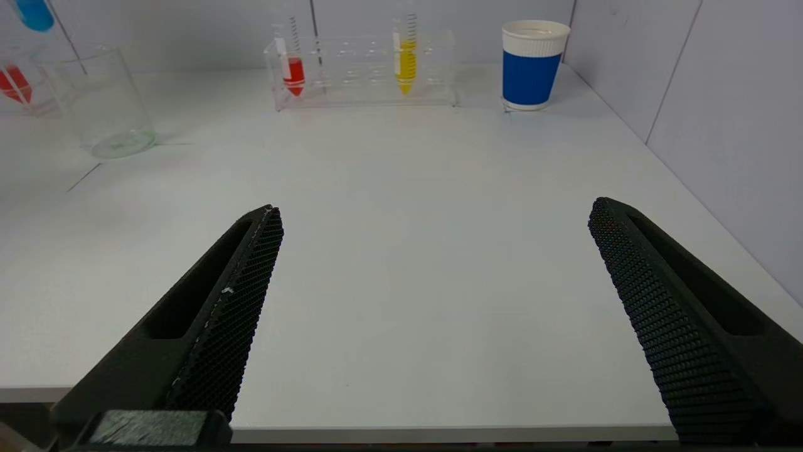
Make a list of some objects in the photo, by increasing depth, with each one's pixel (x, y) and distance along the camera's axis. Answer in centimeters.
clear glass beaker: [93, 86]; 39.2 cm
blue paper cup: [533, 49]; 45.8 cm
tube with red liquid: [287, 38]; 49.0 cm
tube with yellow liquid: [405, 38]; 50.4 cm
clear test tube rack: [359, 70]; 61.9 cm

